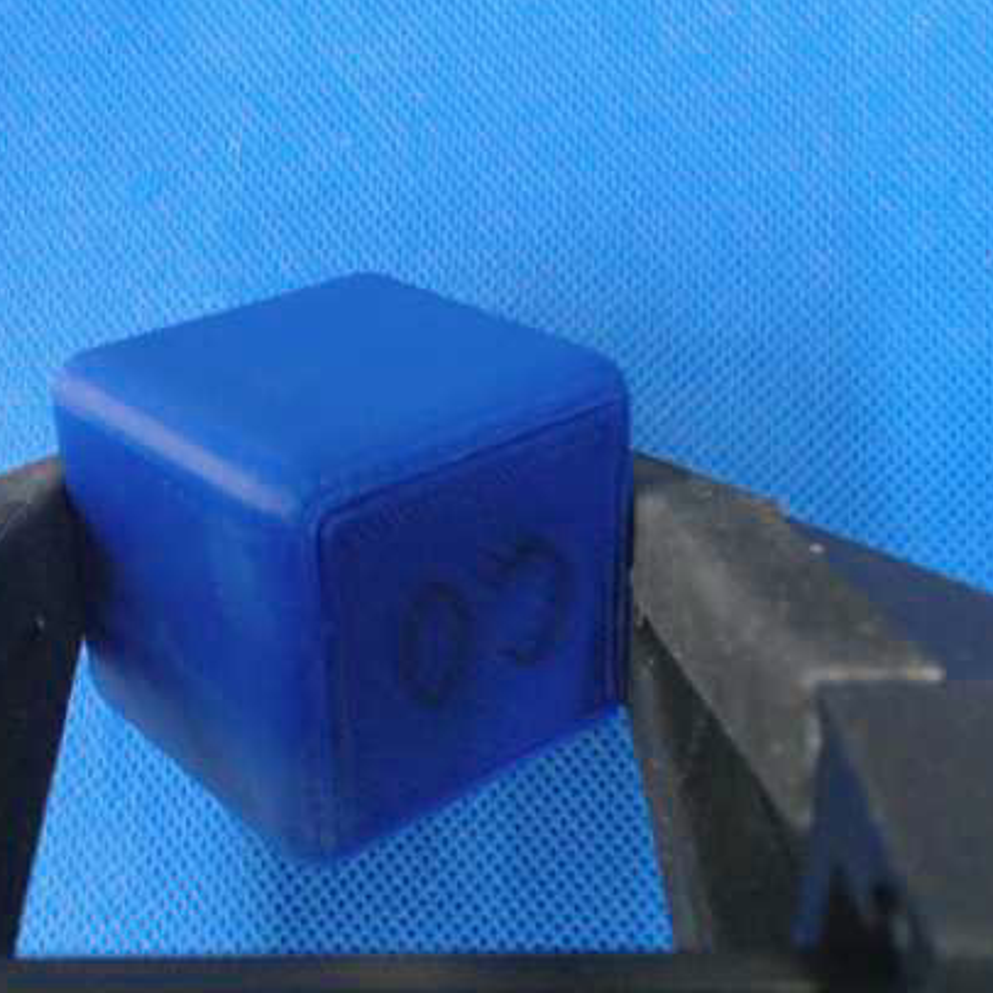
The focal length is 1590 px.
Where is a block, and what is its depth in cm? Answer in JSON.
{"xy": [289, 431], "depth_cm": 12.6}
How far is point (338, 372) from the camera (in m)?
0.138
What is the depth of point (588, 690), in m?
0.145
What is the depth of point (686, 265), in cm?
19.1
